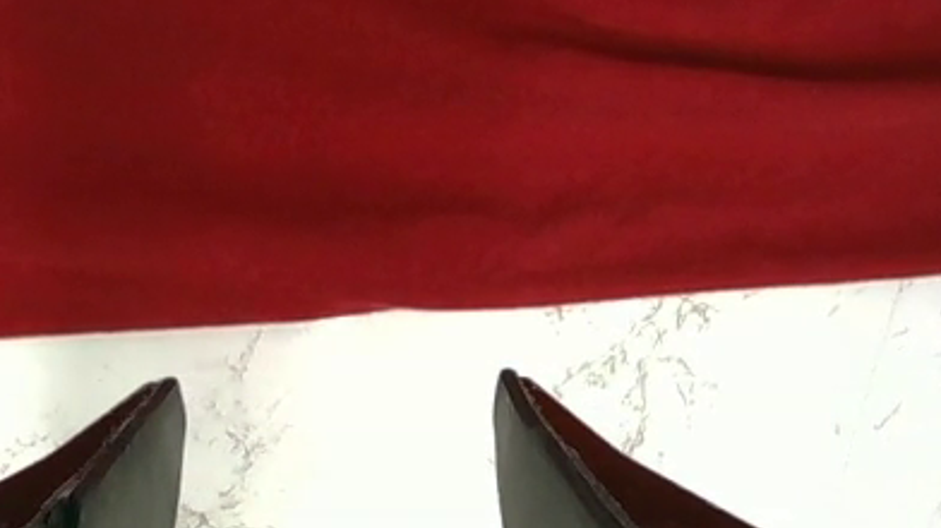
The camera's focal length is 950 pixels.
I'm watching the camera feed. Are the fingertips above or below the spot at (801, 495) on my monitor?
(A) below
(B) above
(B)
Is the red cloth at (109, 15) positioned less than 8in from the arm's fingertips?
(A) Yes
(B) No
(A)
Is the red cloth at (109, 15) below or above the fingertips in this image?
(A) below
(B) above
(B)
